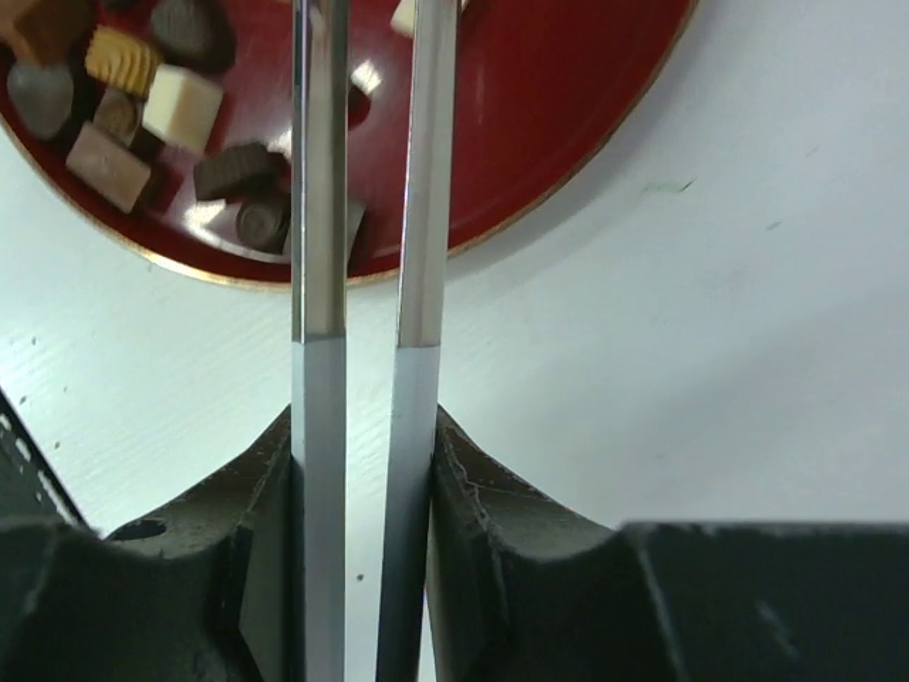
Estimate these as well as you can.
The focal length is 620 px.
- How wide does the chocolate at (104,164) measure in mm?
- 22 millimeters
